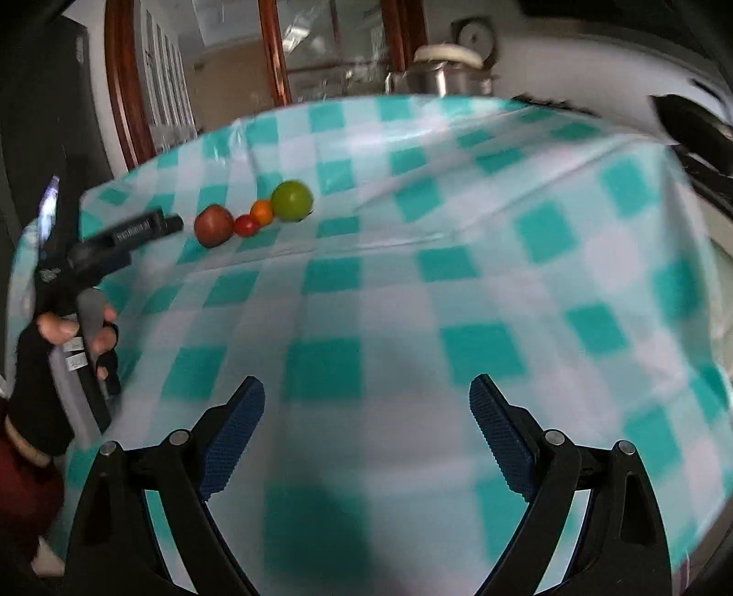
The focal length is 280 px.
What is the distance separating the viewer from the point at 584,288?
0.208 meters

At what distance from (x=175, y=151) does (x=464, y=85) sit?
3.164 ft

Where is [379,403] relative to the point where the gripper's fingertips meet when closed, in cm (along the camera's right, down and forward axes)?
(0.7, 2.5, 3.8)

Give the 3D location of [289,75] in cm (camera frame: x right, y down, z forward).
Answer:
(-39.5, -117.7, 106.3)

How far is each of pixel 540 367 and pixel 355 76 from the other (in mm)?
1731

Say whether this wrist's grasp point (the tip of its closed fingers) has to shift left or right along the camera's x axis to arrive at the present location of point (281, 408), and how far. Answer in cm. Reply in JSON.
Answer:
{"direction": "left", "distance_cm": 5.6}

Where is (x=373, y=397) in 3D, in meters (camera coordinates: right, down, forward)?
(0.005, 0.060, 0.171)

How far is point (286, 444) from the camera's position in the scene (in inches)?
5.92

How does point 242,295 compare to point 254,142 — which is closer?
point 242,295

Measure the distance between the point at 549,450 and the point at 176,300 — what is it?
362mm

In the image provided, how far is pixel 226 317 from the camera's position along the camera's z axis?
0.247 metres

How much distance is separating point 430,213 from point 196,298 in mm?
291

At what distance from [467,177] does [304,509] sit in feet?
1.128

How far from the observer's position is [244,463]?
14.1 centimetres

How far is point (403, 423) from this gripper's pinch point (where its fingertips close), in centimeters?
4.8

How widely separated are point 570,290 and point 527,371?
0.365ft

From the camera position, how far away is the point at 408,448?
14.3cm

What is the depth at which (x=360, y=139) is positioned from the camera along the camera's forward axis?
39.4 centimetres

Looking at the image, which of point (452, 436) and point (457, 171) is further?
point (457, 171)

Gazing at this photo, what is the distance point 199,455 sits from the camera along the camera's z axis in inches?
2.45

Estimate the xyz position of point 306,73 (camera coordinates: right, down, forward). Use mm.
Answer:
(-321, -1243, 1121)

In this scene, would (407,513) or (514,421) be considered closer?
(514,421)

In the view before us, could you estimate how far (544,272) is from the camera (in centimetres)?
23.5

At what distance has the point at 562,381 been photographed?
155 mm

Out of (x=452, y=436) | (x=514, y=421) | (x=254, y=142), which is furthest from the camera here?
(x=254, y=142)

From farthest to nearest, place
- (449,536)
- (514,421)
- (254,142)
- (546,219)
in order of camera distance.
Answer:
(254,142) → (546,219) → (449,536) → (514,421)

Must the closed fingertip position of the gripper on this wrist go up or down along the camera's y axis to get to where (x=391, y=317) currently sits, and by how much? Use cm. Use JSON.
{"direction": "up", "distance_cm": 2.5}
